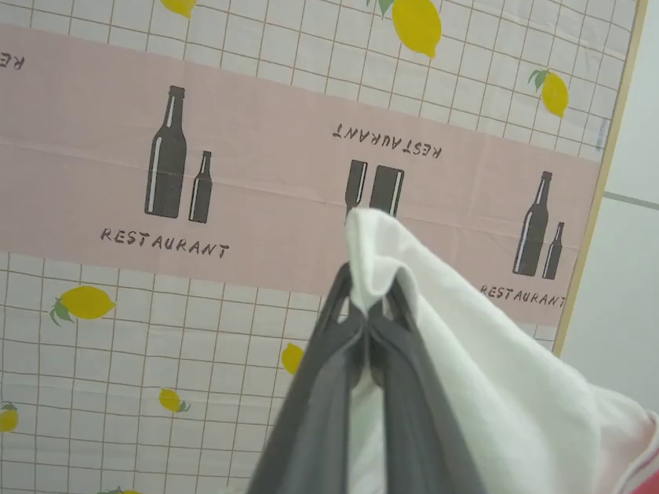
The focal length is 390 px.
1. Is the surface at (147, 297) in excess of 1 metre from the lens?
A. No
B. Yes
A.
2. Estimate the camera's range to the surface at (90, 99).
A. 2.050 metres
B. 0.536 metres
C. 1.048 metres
B.
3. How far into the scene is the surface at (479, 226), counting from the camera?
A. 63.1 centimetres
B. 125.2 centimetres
A.
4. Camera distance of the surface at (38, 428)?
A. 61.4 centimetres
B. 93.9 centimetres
A.
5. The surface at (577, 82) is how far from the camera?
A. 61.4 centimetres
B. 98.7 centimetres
A.
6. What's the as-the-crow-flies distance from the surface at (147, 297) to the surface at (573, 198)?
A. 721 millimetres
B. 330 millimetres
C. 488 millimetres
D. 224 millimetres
A.
